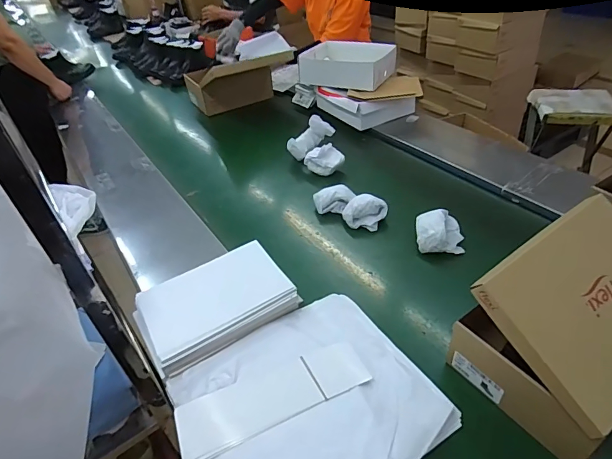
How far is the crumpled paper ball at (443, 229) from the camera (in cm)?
103.3
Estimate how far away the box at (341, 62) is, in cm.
164.8
